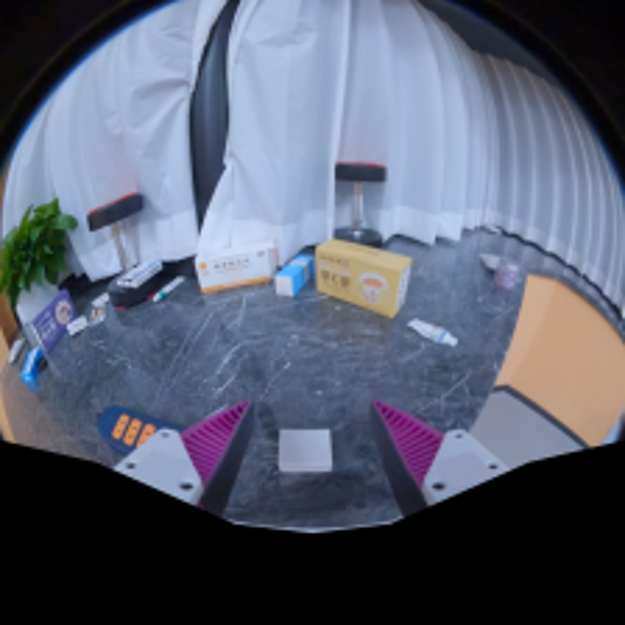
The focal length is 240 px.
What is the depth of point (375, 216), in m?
0.718
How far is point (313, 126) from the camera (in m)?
0.444
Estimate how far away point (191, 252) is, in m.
0.531
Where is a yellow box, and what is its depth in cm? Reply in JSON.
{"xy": [372, 277], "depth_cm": 41.7}
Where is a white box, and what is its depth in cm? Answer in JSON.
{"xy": [252, 263], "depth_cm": 53.1}
